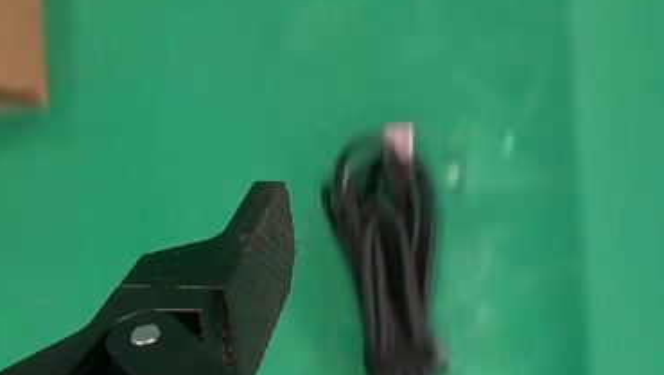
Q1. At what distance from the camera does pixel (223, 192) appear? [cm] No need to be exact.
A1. It's roughly 37 cm from the lens.

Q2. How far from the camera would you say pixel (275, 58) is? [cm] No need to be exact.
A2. Around 36 cm.

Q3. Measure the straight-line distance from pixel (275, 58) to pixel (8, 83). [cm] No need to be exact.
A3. Approximately 12 cm.

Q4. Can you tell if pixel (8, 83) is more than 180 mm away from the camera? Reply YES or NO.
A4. YES

